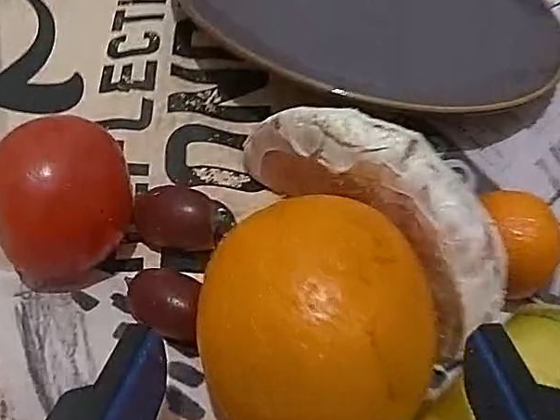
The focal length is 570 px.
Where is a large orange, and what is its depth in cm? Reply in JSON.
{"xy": [313, 308], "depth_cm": 11.6}
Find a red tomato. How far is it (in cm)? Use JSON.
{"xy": [56, 173], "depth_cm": 14.9}
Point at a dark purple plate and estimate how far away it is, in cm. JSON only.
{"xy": [364, 6], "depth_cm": 27.5}
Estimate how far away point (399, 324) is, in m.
0.12
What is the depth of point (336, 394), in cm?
11.4
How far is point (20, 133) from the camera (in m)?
0.15
